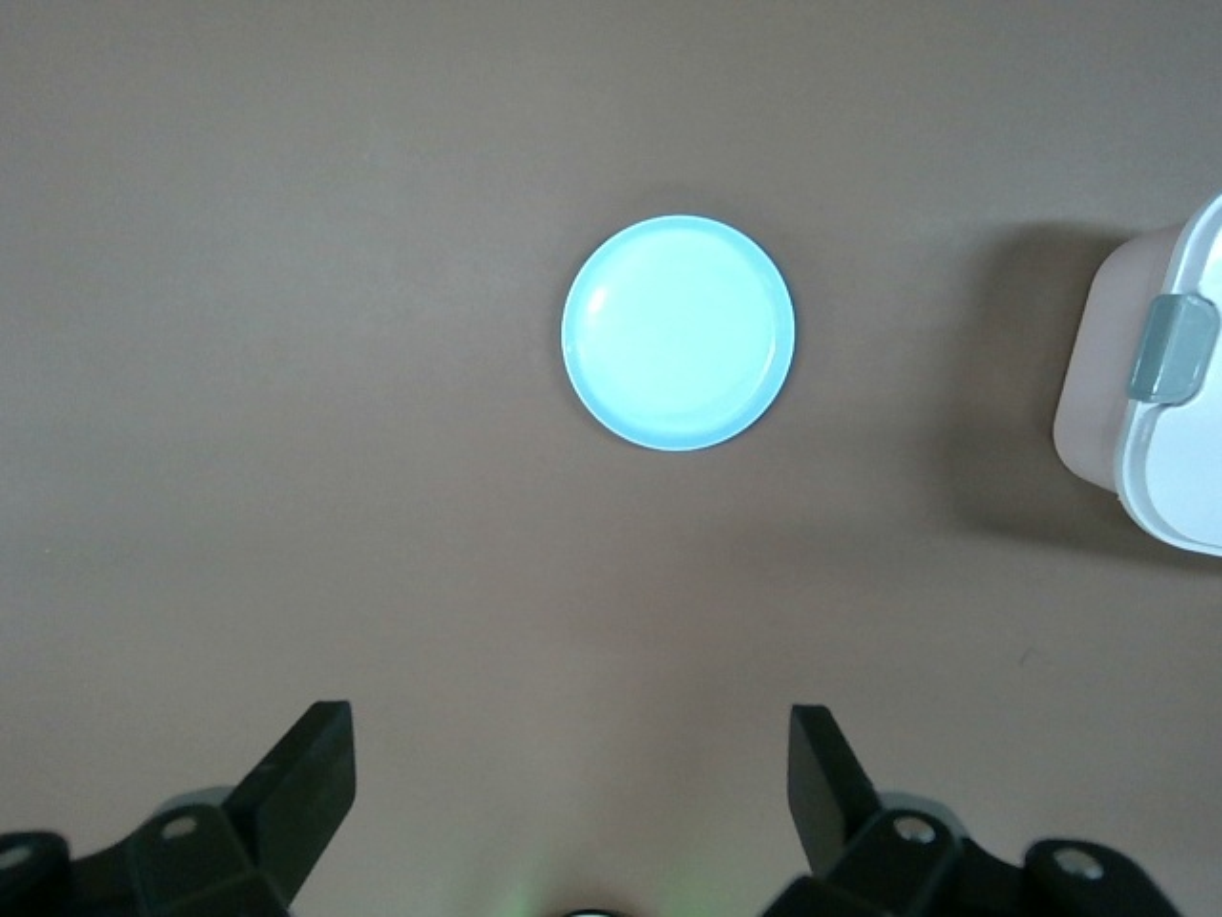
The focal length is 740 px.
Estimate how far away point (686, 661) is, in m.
0.66
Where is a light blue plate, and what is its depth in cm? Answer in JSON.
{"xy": [676, 329], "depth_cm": 60.0}
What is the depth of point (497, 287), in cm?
61.1
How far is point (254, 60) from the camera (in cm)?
59.0
